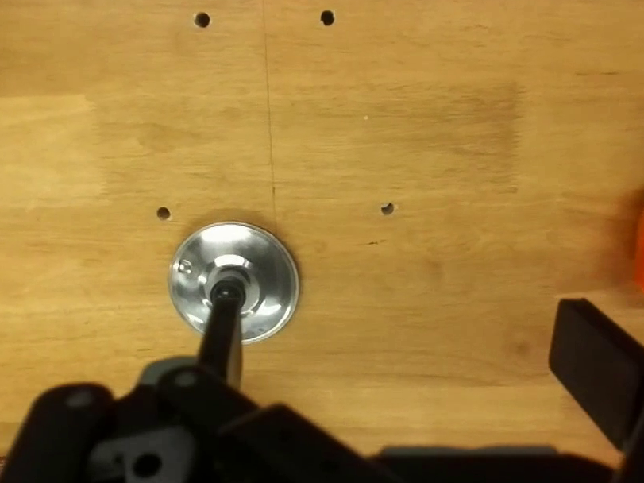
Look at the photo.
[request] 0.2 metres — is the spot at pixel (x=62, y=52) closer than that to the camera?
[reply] No
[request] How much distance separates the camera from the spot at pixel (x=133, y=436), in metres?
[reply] Estimated at 0.105 metres.
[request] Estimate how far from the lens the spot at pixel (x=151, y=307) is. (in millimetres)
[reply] It's about 434 millimetres away.
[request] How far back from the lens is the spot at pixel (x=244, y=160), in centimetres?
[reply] It's roughly 40.2 centimetres from the lens.
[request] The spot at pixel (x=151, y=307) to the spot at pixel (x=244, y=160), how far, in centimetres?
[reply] Roughly 13.4 centimetres.
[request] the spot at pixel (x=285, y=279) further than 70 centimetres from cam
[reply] No
